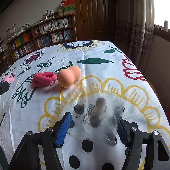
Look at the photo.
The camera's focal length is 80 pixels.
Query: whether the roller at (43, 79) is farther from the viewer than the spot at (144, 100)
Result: Yes
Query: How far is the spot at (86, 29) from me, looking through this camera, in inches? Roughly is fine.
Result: 54 in
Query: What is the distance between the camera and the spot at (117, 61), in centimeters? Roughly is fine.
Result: 23 cm
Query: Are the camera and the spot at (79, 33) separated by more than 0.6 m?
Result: Yes
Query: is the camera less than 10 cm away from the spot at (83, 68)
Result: No
